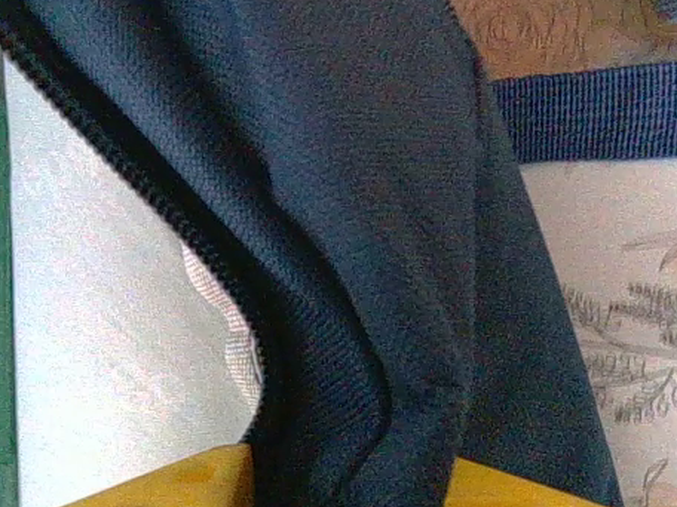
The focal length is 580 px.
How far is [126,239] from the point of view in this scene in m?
0.202

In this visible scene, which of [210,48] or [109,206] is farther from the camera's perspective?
[109,206]

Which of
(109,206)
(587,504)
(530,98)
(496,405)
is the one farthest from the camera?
(109,206)

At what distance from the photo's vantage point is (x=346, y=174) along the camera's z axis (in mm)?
74

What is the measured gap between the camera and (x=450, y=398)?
73mm

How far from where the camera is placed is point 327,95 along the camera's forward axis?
0.076 m

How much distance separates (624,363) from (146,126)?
0.423 feet

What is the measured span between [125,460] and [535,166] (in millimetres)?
165

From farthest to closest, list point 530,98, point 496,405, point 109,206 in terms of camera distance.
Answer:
point 109,206 → point 530,98 → point 496,405

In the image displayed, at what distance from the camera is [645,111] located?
0.146 m

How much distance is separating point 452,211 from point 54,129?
0.178m

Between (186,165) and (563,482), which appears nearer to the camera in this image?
(186,165)

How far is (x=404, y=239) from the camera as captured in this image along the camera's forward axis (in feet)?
0.255

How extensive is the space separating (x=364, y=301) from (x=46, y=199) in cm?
17.7

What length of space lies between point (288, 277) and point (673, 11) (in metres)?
0.129

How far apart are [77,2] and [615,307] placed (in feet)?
0.449

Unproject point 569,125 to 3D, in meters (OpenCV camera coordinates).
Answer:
(0.060, -0.033, 0.153)

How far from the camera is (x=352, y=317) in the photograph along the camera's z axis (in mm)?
77

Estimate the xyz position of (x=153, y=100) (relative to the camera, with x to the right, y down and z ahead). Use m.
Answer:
(-0.024, -0.020, 0.073)

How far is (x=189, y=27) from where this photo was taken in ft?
0.247

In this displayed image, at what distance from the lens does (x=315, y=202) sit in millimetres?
74

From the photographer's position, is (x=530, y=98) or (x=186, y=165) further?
(x=530, y=98)

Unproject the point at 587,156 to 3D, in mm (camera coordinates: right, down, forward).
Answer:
(65, -25, 154)
